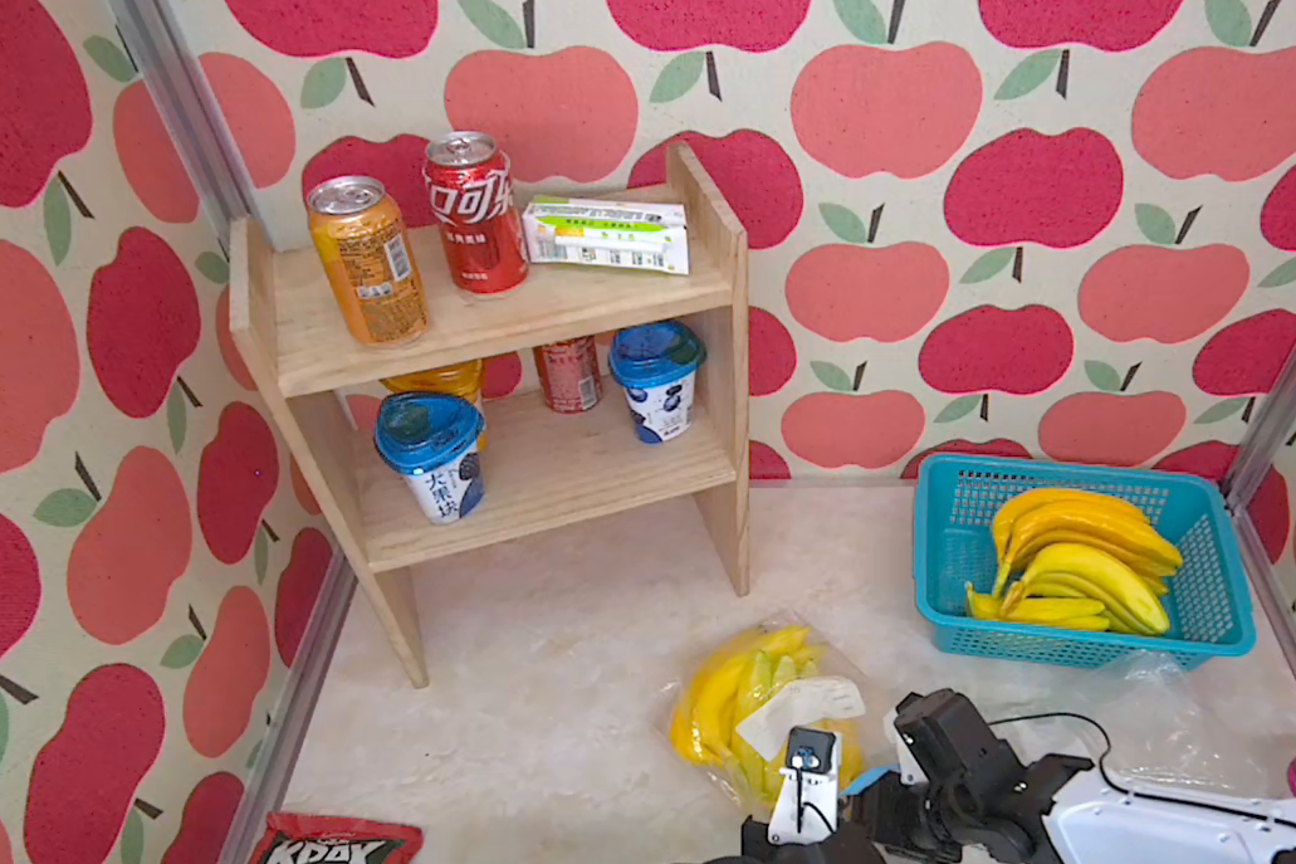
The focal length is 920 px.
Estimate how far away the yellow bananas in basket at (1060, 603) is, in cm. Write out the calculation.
Edge pixels: (966, 603), (1153, 603)
Real size ≈ 20.0 cm
Apparent size = 1153 - 966 = 187 px
Depth = focal length * real size / apparent size = 920 * 20.0 / 187 = 98.4 cm
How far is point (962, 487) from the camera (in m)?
1.136
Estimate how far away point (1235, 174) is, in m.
0.959
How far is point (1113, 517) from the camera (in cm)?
106.7
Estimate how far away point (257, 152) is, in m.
0.929
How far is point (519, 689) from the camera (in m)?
1.038
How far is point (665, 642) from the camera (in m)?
1.079
